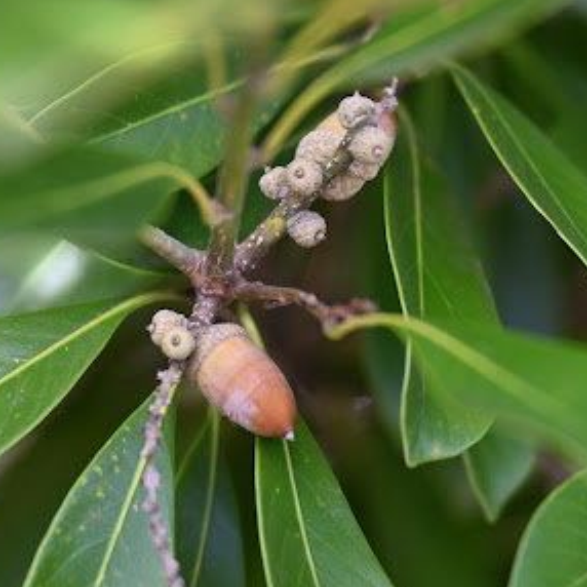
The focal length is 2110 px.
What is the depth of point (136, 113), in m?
0.369
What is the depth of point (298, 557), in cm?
36.2
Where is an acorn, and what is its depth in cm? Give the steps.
Location: (243, 380)
Edge pixels: (200, 333), (290, 438)
Span in the image = √((290 - 200)² + (438 - 333)²) = 138 px
Actual span ≈ 2.3 cm
Distance = focal length × actual span / span in the image = 2110 × 2.3 / 138 = 35.2 cm
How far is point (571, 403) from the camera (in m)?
0.293
